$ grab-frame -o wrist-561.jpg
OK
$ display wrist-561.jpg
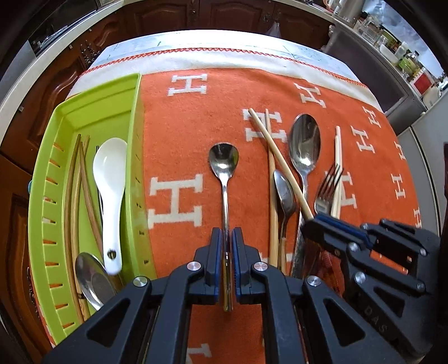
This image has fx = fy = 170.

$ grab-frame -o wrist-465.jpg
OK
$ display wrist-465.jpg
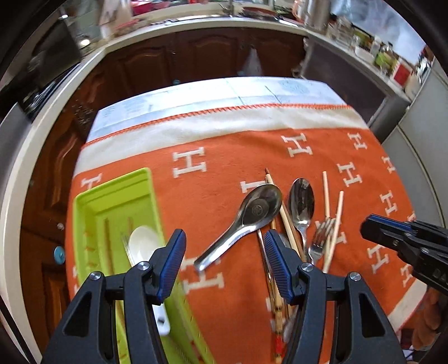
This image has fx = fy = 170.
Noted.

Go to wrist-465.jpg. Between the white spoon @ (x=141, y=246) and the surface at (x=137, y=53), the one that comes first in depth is the white spoon @ (x=141, y=246).
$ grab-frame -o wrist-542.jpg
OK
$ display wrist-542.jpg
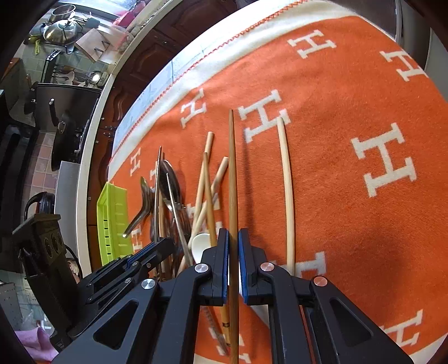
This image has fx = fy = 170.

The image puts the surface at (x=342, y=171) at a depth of 0.10 m.
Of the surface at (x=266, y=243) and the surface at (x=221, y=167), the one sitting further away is the surface at (x=221, y=167).
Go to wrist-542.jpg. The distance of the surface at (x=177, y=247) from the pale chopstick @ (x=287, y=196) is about 0.14 m.
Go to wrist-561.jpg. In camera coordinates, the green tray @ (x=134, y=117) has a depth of 0.11 m.
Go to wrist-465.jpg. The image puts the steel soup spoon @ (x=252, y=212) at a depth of 0.20 m.
